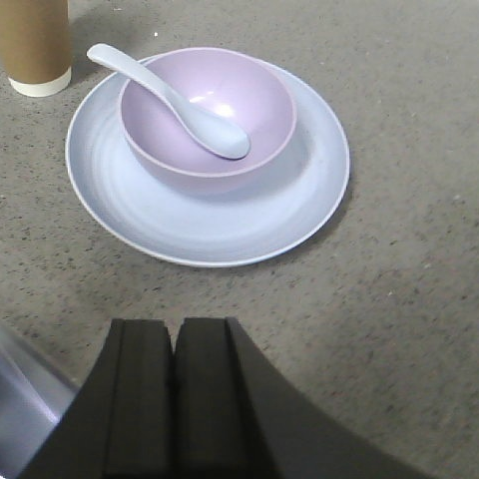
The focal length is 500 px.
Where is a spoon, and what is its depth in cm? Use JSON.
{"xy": [174, 98], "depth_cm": 40.4}
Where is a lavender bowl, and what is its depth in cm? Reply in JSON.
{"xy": [154, 136], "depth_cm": 40.8}
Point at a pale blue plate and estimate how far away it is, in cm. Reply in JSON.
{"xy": [155, 214], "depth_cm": 38.3}
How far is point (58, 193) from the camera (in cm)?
40.2
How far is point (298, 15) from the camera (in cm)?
55.1
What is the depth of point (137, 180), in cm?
40.1
